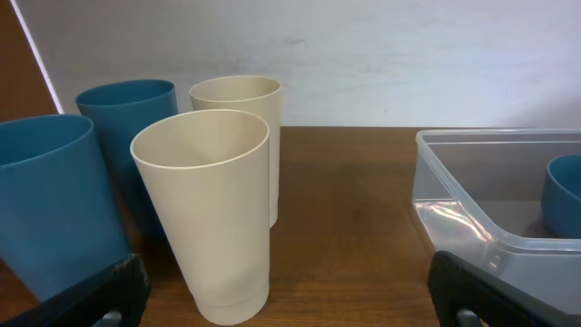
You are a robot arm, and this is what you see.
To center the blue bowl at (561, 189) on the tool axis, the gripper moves 26.5cm to the right and 7.6cm down.
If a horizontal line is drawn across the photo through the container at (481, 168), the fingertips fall below it.
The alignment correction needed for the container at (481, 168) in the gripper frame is 24.3cm to the right and 9.7cm down.
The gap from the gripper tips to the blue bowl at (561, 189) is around 32.8cm.
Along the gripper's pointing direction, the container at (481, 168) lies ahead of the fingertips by 26.4cm.
